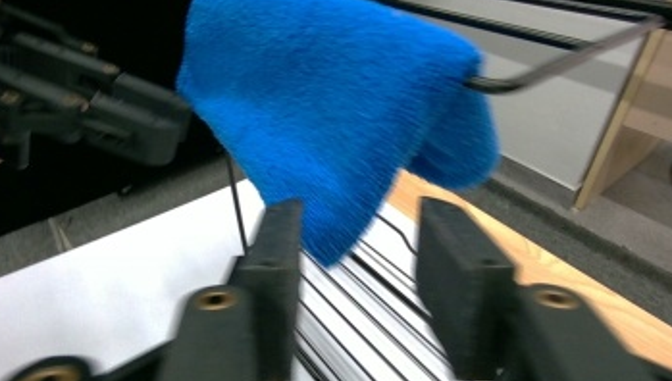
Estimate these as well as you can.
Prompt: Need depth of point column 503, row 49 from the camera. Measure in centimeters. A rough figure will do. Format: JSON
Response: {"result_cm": 139}

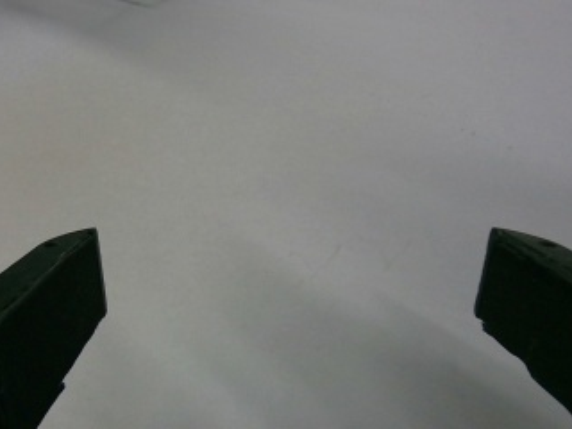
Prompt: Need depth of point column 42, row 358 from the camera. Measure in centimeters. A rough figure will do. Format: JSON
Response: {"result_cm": 6}

